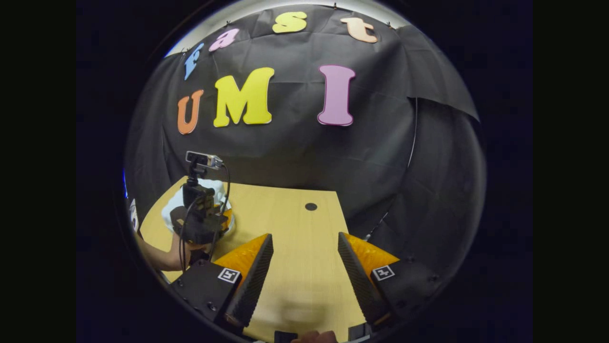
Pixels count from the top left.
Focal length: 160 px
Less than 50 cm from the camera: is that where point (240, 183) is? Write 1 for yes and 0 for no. 0
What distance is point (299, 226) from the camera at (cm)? 60.4 cm
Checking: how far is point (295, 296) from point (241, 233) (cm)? 32.9 cm
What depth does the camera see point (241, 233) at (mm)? 539 mm
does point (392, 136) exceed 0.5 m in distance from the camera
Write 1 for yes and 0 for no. 1
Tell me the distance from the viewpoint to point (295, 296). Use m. 0.327 m
